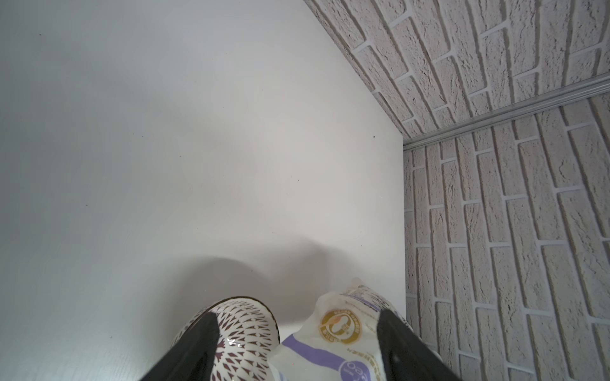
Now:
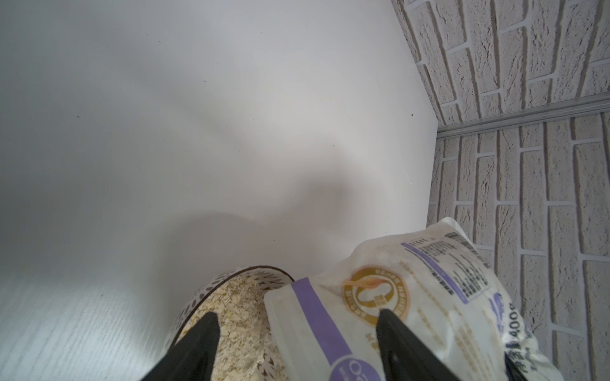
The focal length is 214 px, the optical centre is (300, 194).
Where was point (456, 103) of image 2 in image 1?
[414, 119]
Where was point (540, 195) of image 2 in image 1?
[497, 192]
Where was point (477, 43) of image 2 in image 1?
[417, 72]
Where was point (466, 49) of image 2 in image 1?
[410, 76]
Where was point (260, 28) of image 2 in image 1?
[222, 104]
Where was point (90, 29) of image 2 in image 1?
[92, 142]
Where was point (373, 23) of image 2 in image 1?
[324, 70]
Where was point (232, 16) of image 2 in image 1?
[198, 102]
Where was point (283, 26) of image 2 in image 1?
[241, 97]
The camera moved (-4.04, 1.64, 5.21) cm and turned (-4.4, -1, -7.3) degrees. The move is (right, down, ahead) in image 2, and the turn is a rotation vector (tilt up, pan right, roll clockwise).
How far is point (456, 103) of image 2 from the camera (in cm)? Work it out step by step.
In image 1: (414, 119)
Lens distortion: small
With the camera's turn undone = (414, 119) rotated by (4.4, 1, 7.3) degrees = (432, 115)
Parallax in x = 432 - 456 = -24 px
Pixels from centre = 432 - 300 = 132 px
Depth = (focal length × move right - pixels from centre × move ahead) / parallax = (214 × (-4.04) - 132 × 5.21) / (-24) = (-864.56 - 687.72) / (-24) = -1552.28 / (-24) = 64.7 cm
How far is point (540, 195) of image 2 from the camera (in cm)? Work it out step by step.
In image 1: (497, 192)
Lens distortion: small
With the camera's turn undone = (497, 192) rotated by (4.4, 1, 7.3) degrees = (504, 201)
Parallax in x = 504 - 540 = -36 px
Pixels from centre = 504 - 300 = 204 px
Depth = (focal length × move right - pixels from centre × move ahead) / parallax = (214 × (-4.04) - 204 × 5.21) / (-36) = (-864.56 - 1062.84) / (-36) = -1927.4 / (-36) = 53.5 cm
